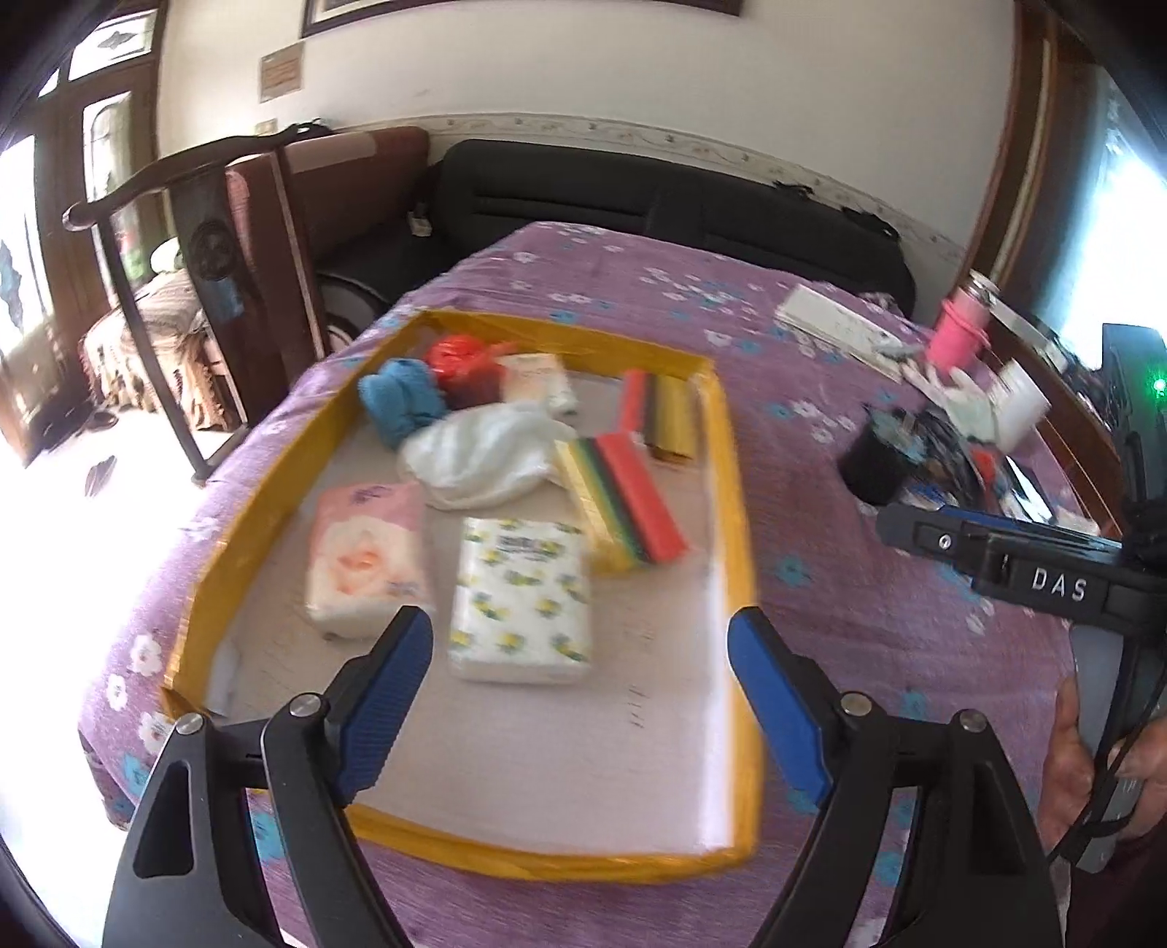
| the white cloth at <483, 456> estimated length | 10.1 centimeters |
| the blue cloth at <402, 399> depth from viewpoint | 24.2 centimeters |
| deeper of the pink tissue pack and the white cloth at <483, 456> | the white cloth |
